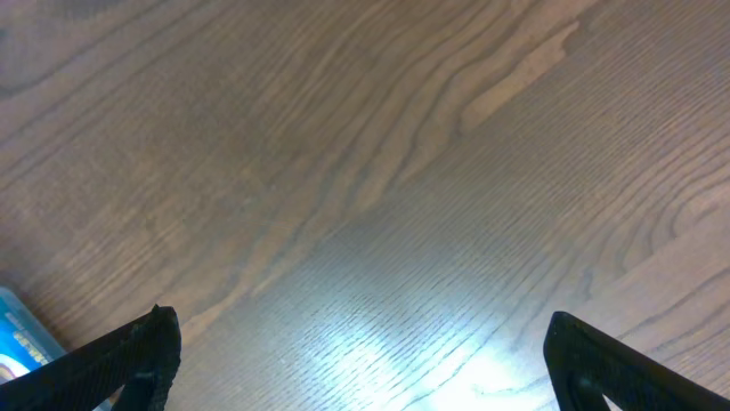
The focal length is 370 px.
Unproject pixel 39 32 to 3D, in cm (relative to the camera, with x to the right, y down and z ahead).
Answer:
(-25.3, -13.4, 28.8)

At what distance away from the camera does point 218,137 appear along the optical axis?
0.298 meters

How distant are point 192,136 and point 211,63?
0.060 metres

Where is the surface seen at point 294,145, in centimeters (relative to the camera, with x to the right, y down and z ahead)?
(-5.4, -4.7, 29.9)

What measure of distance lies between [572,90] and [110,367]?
1.098ft

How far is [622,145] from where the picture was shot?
300 mm

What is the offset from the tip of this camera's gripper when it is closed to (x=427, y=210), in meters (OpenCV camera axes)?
(0.054, -0.029, 0.212)

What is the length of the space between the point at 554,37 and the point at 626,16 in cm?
5.8

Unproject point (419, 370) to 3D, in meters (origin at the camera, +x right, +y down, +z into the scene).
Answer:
(0.051, 0.147, 0.325)

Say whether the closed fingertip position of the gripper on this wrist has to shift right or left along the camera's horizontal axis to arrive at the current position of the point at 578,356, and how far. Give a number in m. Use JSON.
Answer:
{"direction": "right", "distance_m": 0.048}

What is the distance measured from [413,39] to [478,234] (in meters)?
0.166

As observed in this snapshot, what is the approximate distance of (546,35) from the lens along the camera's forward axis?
289mm

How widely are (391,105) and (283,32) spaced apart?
102mm

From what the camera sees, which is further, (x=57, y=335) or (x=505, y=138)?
(x=57, y=335)

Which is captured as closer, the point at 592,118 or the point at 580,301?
the point at 592,118

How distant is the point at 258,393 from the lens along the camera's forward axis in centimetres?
32.7

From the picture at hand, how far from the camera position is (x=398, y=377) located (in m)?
0.326

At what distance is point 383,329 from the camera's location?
0.320m

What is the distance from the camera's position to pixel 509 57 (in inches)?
11.46

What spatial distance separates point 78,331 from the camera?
0.319m

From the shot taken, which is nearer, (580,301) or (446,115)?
(446,115)

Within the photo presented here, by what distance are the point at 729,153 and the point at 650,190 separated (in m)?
0.068

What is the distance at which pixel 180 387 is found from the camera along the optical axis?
32.6 centimetres

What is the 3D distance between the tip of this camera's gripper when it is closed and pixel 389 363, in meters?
0.253

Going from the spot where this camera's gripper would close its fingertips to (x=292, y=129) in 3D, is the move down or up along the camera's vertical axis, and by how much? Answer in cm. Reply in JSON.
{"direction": "up", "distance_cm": 9.5}
